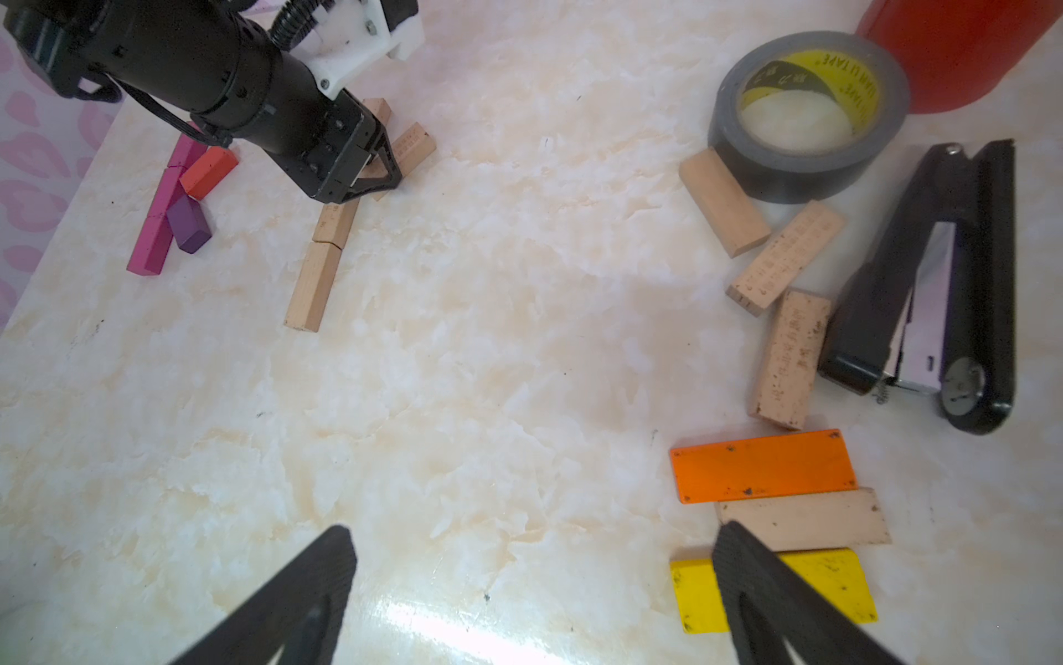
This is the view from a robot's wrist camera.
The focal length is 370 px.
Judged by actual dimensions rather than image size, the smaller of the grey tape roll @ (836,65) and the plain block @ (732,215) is the plain block.
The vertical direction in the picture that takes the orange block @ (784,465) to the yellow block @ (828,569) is down.
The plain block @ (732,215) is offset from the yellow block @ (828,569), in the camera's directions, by 1 centimeter to the left, 18 centimeters up and 7 centimeters forward.
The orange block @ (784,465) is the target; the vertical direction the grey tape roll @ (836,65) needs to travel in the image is down.
